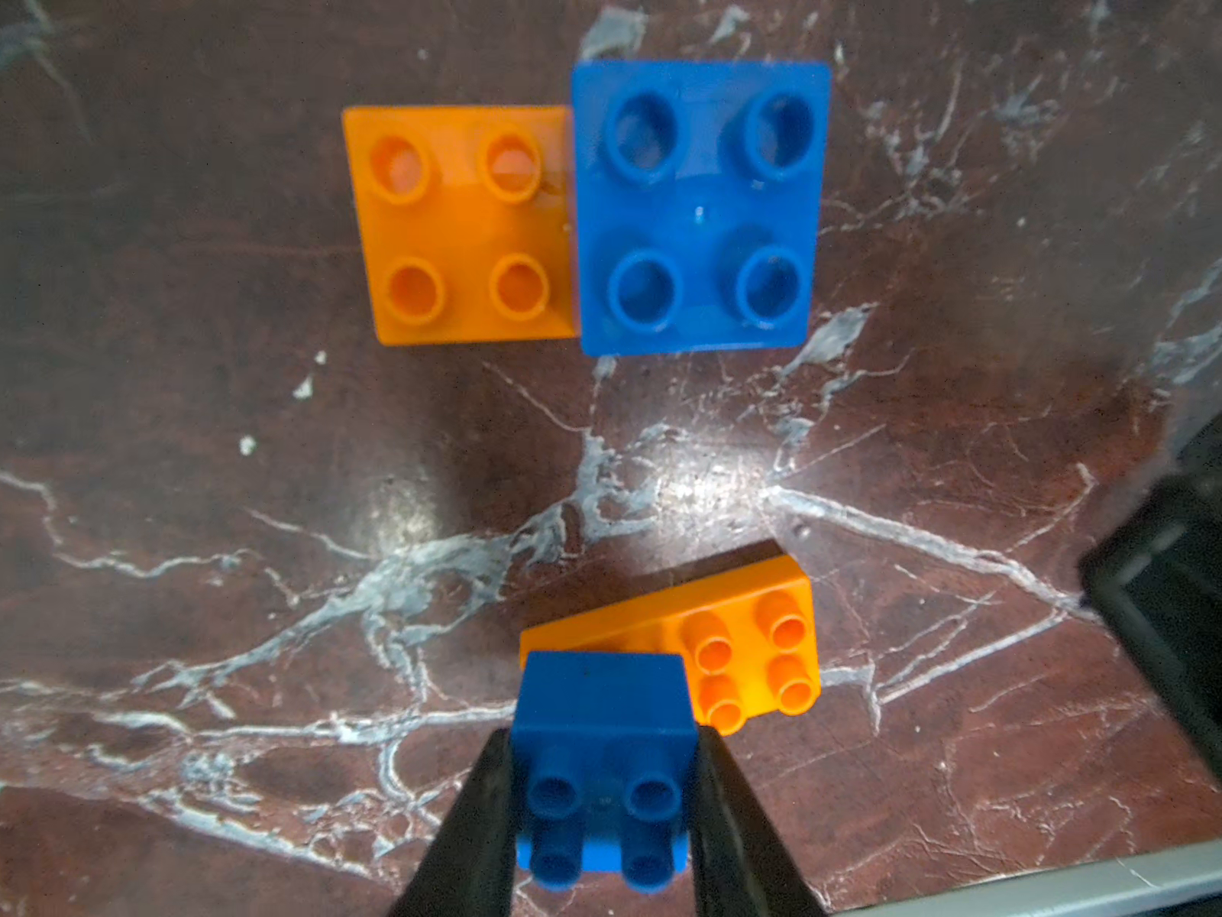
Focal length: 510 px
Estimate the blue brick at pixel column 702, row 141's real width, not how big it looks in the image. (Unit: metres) 0.032
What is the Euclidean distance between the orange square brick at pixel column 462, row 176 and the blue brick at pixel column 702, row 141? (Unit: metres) 0.036
